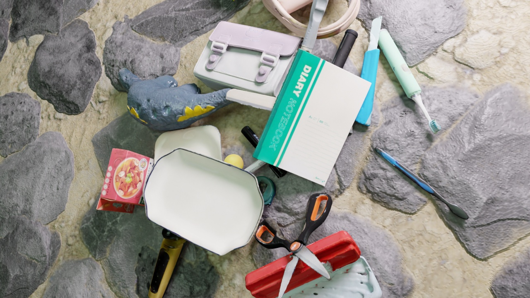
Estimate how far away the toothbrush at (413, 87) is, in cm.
68.9
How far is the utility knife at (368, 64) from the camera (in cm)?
71.0
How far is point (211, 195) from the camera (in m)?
0.715
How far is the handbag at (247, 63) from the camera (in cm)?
77.9
